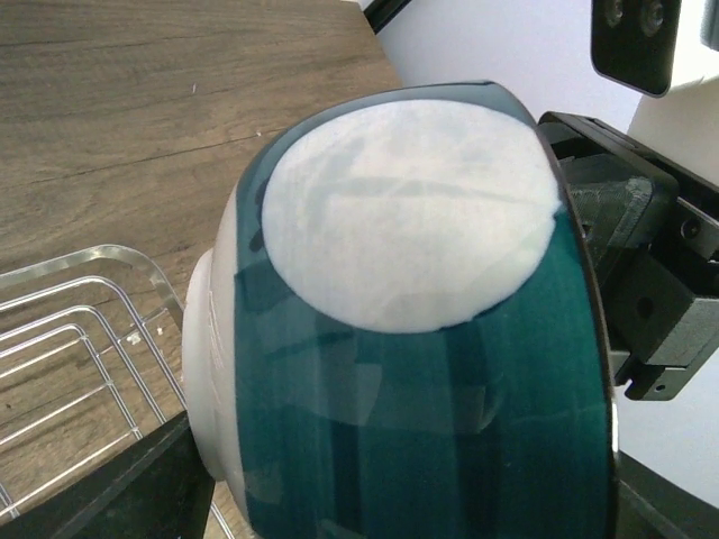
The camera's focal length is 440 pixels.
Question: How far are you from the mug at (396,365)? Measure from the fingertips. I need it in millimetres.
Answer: 44

